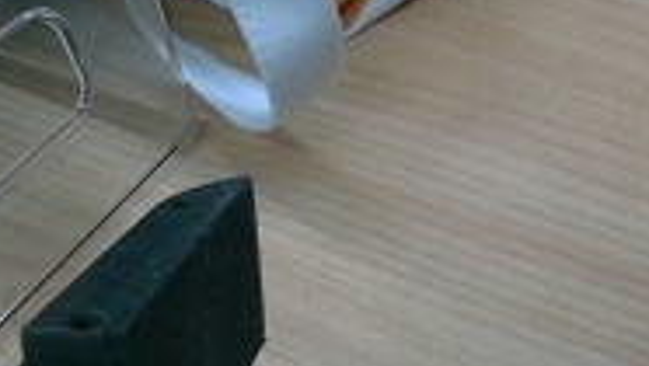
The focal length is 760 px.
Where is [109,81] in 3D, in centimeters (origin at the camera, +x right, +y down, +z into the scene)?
(-6.0, -2.9, 23.4)

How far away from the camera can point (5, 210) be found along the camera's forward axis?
237 millimetres

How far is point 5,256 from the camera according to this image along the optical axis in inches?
8.85

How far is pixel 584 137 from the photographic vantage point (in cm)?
22.8

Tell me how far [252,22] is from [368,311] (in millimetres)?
77

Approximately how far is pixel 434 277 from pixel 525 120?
6.7 centimetres

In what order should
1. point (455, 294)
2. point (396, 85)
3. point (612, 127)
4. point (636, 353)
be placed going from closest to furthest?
point (636, 353)
point (455, 294)
point (612, 127)
point (396, 85)

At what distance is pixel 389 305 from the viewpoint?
19.8cm

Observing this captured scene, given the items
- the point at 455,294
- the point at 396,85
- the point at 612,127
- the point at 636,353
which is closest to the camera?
the point at 636,353

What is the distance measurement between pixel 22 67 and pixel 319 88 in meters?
0.13

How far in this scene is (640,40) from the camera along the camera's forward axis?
0.842ft

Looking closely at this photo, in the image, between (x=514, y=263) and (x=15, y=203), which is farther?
(x=15, y=203)

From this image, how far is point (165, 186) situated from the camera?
236mm

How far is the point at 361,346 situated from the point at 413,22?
0.442 feet

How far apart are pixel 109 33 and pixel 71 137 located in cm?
5.0

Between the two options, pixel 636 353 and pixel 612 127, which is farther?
pixel 612 127

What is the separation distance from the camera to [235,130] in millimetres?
249

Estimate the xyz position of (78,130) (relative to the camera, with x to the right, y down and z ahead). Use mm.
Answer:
(-75, -17, 256)

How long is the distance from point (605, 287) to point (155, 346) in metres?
0.15

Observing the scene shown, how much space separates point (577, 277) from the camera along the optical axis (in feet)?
0.64

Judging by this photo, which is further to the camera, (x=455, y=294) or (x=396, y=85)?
(x=396, y=85)

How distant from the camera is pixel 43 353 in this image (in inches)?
2.70

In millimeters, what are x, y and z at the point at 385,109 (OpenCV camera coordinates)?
(21, -24, 248)
